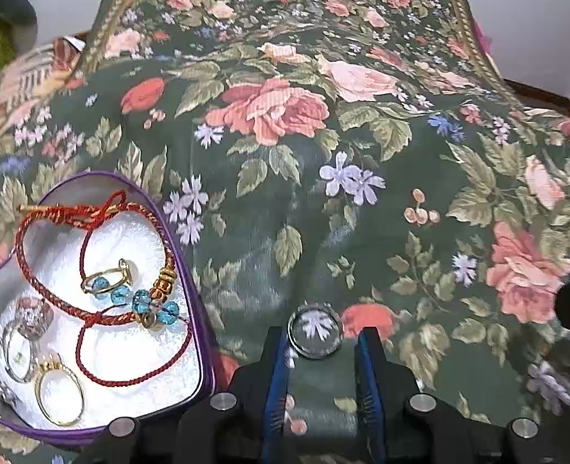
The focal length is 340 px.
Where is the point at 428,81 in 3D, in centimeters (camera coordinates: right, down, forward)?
(19.5, -21.5, 41.3)

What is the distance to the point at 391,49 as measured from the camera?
0.472 meters

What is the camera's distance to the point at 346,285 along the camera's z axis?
135mm

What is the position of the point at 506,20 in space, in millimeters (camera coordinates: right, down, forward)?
(1066, -1103, 1194)

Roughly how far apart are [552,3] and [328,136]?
6.481ft

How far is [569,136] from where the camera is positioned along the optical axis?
19.0 centimetres

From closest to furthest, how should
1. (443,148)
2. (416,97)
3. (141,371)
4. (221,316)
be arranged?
(141,371)
(221,316)
(443,148)
(416,97)

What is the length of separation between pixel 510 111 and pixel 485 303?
0.159 m

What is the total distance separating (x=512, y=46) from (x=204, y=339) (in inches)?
79.39

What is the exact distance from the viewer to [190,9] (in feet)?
1.419

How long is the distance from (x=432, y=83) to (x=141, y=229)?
448 mm

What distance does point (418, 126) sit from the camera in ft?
0.534

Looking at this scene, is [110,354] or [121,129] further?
[121,129]

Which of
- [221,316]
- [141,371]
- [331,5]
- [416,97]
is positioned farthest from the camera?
[331,5]

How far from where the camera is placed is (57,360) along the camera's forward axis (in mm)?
88

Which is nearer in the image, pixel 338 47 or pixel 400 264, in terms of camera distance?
pixel 400 264

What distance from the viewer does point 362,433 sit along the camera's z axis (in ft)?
0.327

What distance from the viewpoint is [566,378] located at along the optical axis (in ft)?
0.349

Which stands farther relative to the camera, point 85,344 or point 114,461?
point 85,344

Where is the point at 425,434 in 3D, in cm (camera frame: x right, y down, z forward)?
(3.1, 4.7, 6.4)

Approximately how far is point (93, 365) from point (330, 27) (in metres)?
0.388

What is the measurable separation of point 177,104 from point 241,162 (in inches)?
2.26

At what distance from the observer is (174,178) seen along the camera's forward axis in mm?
148
